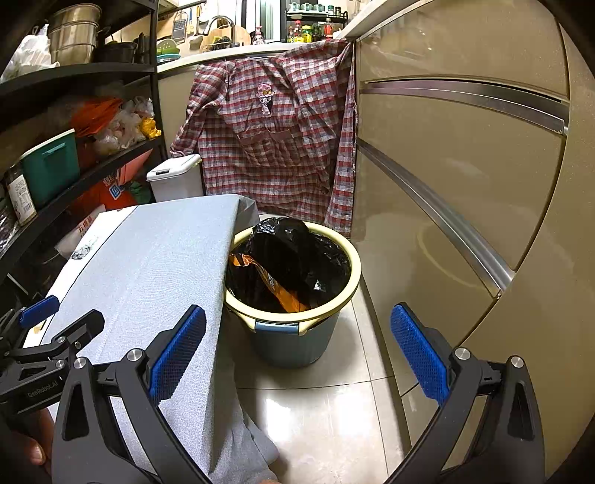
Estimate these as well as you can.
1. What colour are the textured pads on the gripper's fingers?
Blue
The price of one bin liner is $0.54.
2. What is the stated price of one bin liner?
$0.54
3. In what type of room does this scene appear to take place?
A kitchen
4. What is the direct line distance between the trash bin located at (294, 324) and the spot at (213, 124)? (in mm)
944 mm
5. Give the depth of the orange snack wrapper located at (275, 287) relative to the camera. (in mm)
486 mm
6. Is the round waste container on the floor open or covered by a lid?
The round waste container is open.
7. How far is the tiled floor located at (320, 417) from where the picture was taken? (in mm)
412 mm
